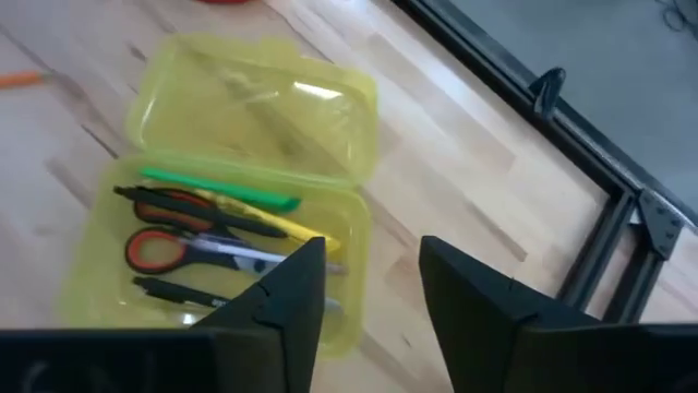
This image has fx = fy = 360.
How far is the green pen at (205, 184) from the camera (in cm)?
32.4
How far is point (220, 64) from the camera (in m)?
0.37
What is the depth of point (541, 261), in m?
0.38
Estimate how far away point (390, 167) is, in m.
0.38
